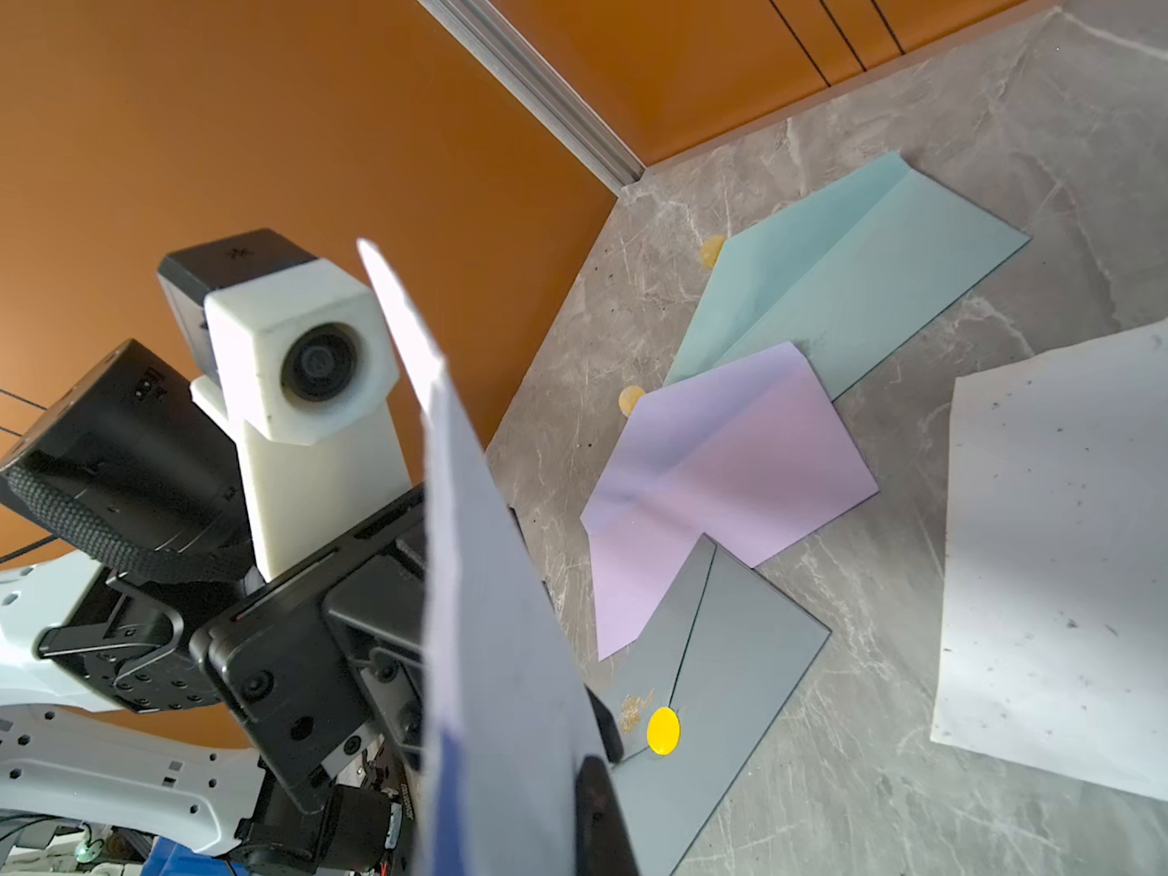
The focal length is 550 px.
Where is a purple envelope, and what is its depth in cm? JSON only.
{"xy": [723, 471], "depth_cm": 38.7}
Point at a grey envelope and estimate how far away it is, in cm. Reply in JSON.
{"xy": [731, 665], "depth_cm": 31.7}
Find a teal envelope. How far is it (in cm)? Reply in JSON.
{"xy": [852, 261], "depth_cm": 37.7}
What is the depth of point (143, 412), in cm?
18.6
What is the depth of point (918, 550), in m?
0.264
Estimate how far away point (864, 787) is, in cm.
24.1
